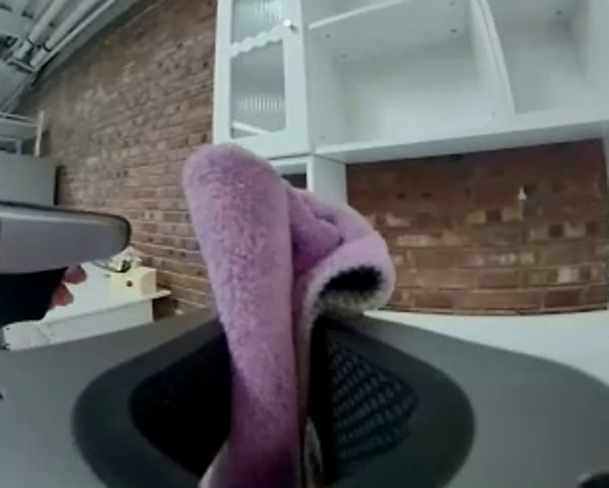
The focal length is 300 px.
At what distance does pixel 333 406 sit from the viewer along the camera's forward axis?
0.320 ft

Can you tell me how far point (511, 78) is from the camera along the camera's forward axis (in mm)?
608

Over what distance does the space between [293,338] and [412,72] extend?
86.6 centimetres

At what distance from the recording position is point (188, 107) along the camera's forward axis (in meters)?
1.21

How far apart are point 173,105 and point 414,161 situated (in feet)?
3.75

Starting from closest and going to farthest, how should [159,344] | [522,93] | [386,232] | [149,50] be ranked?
[159,344] < [522,93] < [386,232] < [149,50]

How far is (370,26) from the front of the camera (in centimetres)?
59.7

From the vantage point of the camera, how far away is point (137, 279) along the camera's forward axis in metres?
1.23

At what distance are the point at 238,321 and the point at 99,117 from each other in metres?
2.20

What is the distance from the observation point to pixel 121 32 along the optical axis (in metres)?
1.46

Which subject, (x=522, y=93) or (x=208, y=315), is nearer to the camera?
(x=208, y=315)

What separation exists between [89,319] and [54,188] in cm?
168.8

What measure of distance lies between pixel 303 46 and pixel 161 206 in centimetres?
107.5

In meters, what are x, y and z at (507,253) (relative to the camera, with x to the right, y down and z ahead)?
(0.558, 0.052, 0.771)

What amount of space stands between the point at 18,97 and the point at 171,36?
11.386 ft

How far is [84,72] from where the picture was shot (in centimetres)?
172.8

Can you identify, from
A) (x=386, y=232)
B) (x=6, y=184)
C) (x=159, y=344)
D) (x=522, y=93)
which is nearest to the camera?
(x=159, y=344)

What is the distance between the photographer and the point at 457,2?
0.49m

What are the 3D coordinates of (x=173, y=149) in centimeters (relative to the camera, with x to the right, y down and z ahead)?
(-62.8, -43.1, 128.1)

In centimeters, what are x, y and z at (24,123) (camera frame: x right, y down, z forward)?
(-279.0, -102.2, 206.5)

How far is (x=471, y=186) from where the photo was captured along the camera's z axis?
783 millimetres

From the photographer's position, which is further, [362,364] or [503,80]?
[503,80]

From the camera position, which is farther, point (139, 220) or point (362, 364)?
point (139, 220)
